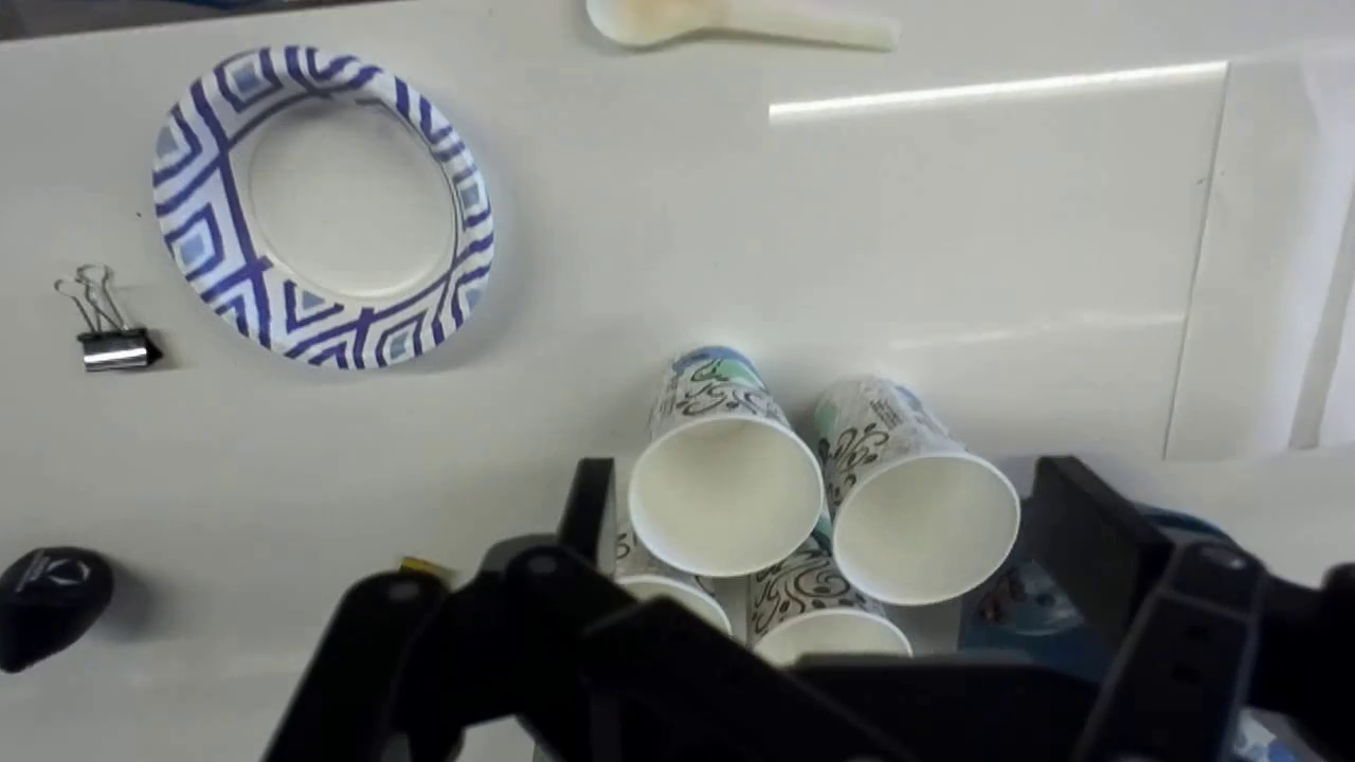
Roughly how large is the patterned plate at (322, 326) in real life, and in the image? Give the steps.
Physical size ≈ 14.6 cm
Edges: (230, 323), (417, 93)
Apparent size = √((417 − 230)² + (323 − 93)²) = 296 px
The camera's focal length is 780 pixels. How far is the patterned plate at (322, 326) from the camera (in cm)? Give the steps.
Depth = focal length × physical size / apparent size = 780 × 14.6 / 296 = 38.5 cm
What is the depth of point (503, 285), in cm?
41.0
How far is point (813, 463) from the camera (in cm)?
33.0
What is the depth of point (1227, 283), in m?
0.426
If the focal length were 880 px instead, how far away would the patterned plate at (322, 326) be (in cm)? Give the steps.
Depth = focal length × physical size / apparent size = 880 × 14.6 / 296 = 43.4 cm
